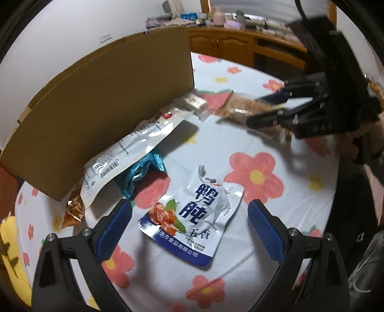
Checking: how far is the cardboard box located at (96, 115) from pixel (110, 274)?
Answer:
The real-world distance between the cardboard box located at (96, 115) and pixel (110, 274) is approximately 18 centimeters.
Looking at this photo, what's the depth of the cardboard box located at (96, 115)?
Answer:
The estimated depth of the cardboard box located at (96, 115) from the camera is 15 centimeters.
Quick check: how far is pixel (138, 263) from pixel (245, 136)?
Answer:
As the crow flies, pixel (138, 263) to pixel (245, 136) is 19 centimeters.
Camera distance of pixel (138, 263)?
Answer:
The z-distance from the camera to pixel (138, 263) is 11 centimeters.
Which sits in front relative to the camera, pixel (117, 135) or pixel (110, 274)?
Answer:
Comparing pixel (117, 135) and pixel (110, 274), the smaller distance from the camera belongs to pixel (110, 274).
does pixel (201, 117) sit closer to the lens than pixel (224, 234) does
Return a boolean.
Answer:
false
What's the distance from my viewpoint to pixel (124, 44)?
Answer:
Seen from the camera, pixel (124, 44) lies at a depth of 12 centimeters.
